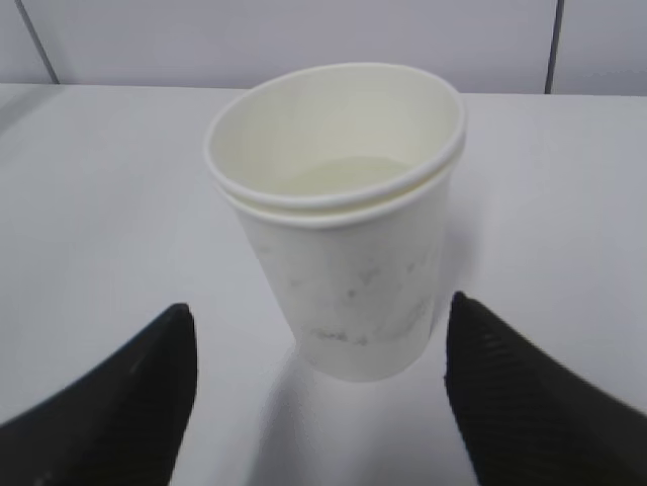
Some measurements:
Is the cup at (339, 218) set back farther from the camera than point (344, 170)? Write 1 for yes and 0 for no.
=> 0
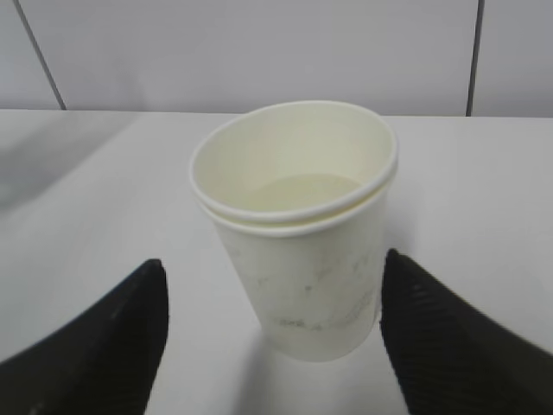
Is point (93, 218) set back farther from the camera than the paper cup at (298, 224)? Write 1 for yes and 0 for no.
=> 1
